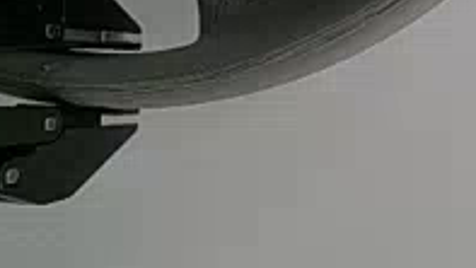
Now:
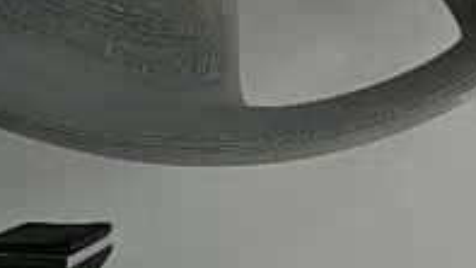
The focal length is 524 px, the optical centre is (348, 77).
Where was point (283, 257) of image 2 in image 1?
out of view
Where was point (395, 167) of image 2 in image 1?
[340, 197]
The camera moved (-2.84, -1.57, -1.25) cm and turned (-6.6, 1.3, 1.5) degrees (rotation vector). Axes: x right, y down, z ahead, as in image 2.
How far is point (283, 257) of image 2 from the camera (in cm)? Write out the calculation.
Match in image 1: out of view, so can't triangulate
Depth ≈ 23.4 cm
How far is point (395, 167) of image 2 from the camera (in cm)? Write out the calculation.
Match in image 1: (340, 197)
Lens distortion: small
With the camera's turn undone = (340, 197) rotated by (6.6, -1.3, -1.5) degrees = (331, 135)
Shift in x = 331 − 395 = -64 px
Pixels from centre = 331 − 348 = -17 px
Depth = (focal length × move right − pixels from centre × move ahead) ÷ shift = (524 × (-2.84) − (-17) × (-1.25)) ÷ (-64) = (-1488.16 − 21.25) ÷ (-64) = -1509.41 ÷ (-64) = 23.6 cm
